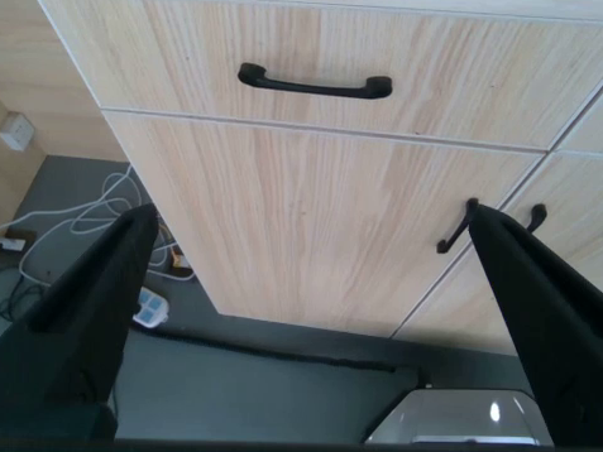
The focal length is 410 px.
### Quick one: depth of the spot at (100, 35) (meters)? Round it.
0.32 meters

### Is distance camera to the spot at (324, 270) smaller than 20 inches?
No

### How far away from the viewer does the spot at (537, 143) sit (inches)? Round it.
15 inches

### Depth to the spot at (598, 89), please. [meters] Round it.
0.31 meters

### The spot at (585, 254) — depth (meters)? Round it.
0.53 meters

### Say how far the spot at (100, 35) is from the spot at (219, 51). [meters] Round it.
0.09 meters

